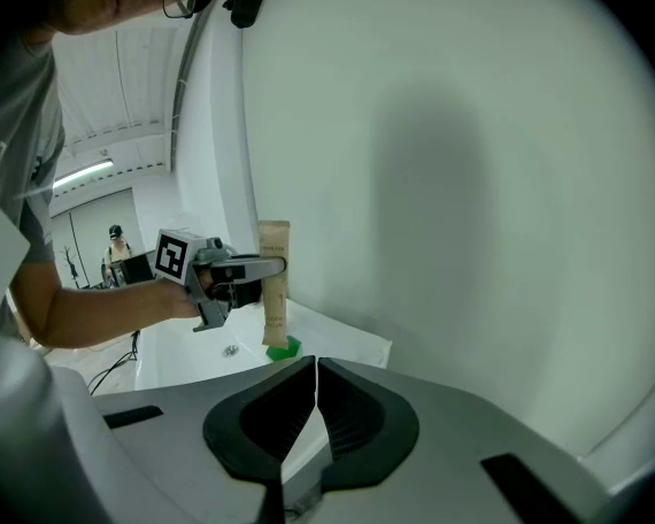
Question: Is pixel <175, 192> nearer the camera than pixel <311, 271>, or is it the reverse?
Answer: pixel <311, 271>

Question: Is pixel <179, 308> nearer the camera than pixel <251, 170>, or is it the reverse?
Answer: pixel <179, 308>

Question: Is pixel <200, 225> nearer the camera than pixel <370, 291>, or is it the reverse?
Answer: pixel <370, 291>

Question: Pixel <449, 311> is less than 70 centimeters from camera, true? (Y/N)
Answer: Y

Question: Roughly how far is pixel <200, 225> from pixel <175, 192> in the actual scene? No need to be exact.
Answer: 276 centimeters

Question: Now find how far pixel <179, 308> is from pixel <251, 170>. No need to be exact.
Answer: 75 centimeters

